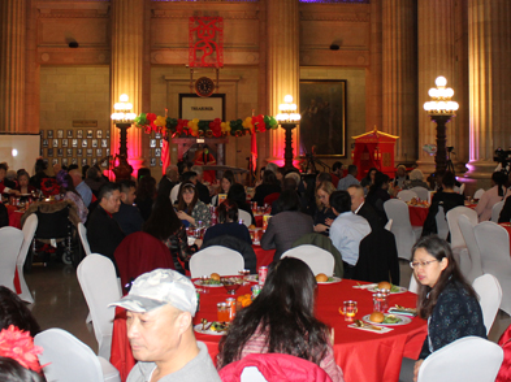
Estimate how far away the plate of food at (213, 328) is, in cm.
390.8
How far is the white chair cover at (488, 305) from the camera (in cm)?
424.2
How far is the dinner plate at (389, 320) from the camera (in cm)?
409.4
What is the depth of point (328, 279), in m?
5.203
